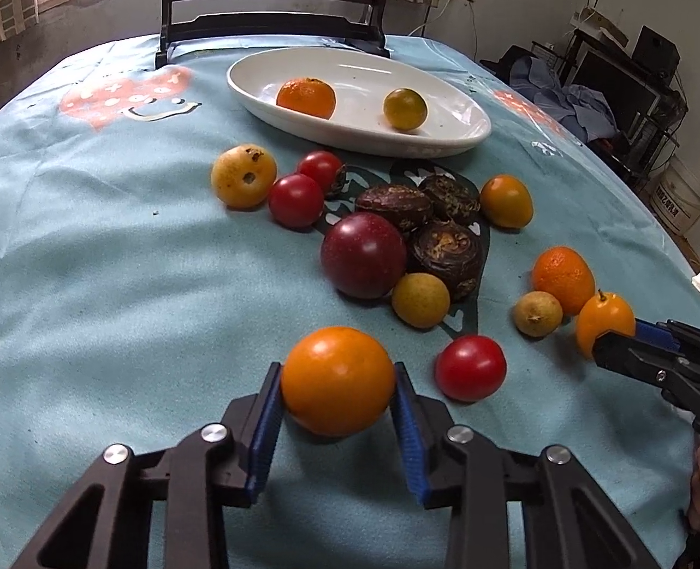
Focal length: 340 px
Which would the camera see as farther away: point (77, 347) or point (570, 406)? Reply in plain English. Point (570, 406).
Which would the camera see as farther away: point (48, 270) or point (532, 144)? Reply in plain English. Point (532, 144).
Could you estimate how far point (259, 178) is from the camera? Reply in plain English. Roughly 17.6 cm from the viewpoint.
Depth of point (259, 193) from the viewer? Reply in plain English. About 18.1 cm.
How far is point (48, 270) from point (259, 178)? Reply in plain English. approx 13.4 cm
